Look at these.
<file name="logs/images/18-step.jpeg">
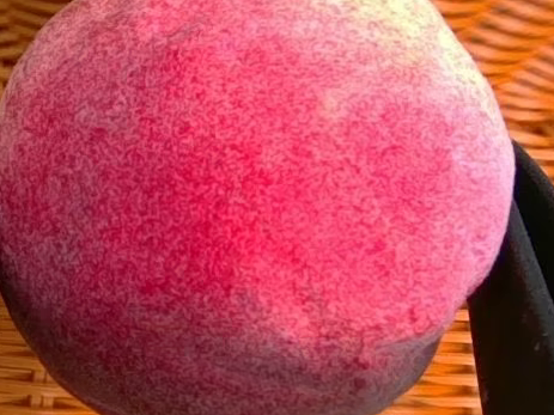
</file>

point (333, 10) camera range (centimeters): 9.4
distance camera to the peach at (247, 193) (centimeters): 8.5
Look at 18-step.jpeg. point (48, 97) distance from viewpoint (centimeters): 9.1
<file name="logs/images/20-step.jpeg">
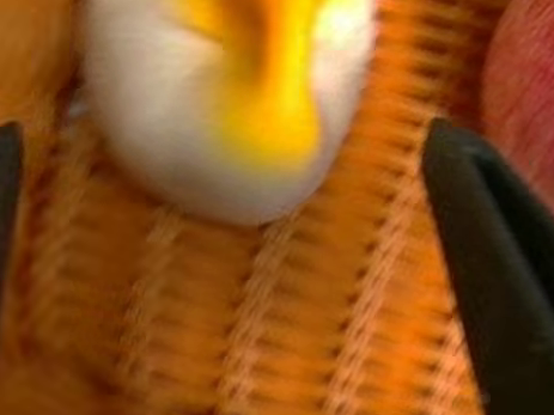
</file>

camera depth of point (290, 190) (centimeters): 14.8
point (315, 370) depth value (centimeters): 17.8
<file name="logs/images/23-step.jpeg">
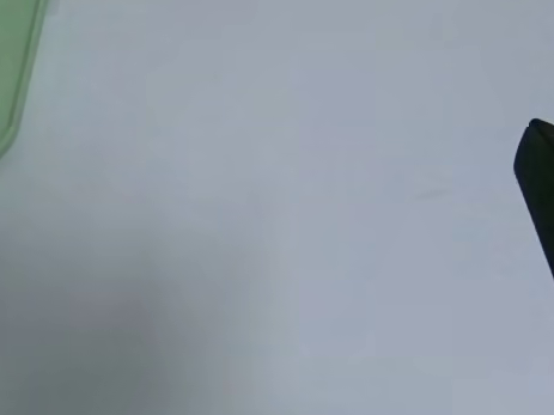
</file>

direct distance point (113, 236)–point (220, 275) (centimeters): 5.3
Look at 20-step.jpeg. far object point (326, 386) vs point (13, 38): point (326, 386)
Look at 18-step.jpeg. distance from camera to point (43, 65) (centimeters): 9.4
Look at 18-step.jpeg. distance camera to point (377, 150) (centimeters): 8.9
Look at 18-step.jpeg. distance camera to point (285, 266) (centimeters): 8.6
